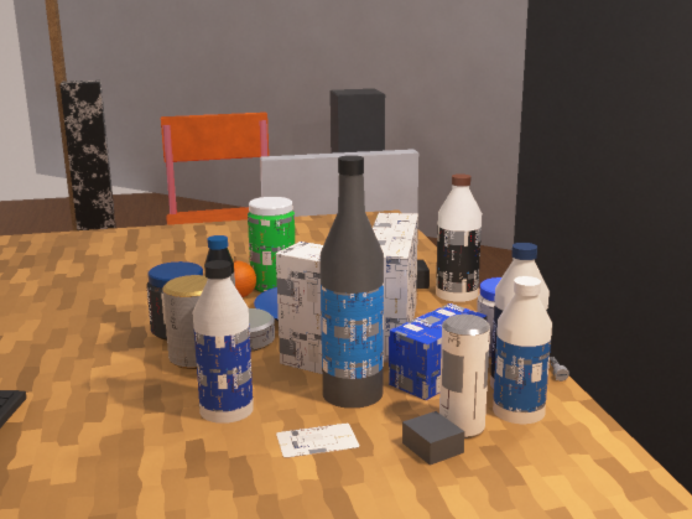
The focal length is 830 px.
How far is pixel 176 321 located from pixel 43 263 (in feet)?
1.83

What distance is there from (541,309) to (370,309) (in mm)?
197

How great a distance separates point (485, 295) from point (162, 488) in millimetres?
492

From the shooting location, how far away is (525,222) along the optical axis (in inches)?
74.19

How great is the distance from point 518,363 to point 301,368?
12.04 inches

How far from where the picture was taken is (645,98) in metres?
1.37

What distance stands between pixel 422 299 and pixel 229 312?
1.573ft

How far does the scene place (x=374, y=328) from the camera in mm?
986

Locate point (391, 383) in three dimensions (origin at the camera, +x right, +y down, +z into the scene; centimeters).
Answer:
(5.9, 15.9, 106.0)

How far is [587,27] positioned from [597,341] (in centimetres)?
59.4

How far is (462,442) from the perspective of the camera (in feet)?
2.97

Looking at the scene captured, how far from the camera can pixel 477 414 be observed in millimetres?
929

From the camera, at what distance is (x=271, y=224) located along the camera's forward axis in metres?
1.33

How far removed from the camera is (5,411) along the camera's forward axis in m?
0.98

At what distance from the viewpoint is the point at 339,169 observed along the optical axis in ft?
3.10

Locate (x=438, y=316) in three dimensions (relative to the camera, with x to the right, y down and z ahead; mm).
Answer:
(121, 74, 1079)

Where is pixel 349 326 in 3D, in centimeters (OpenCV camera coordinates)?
(0.4, 7.9, 97.3)

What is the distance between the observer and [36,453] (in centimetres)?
92.1
